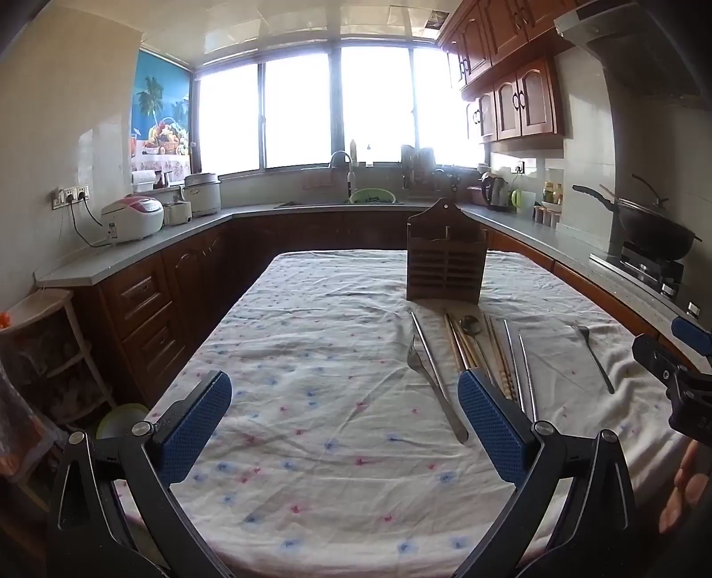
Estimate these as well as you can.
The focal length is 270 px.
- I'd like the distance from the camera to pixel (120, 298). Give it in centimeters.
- Approximately 73.1 cm
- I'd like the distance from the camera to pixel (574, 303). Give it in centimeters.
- Approximately 43.5 cm
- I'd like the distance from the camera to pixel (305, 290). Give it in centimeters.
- Approximately 55.6 cm
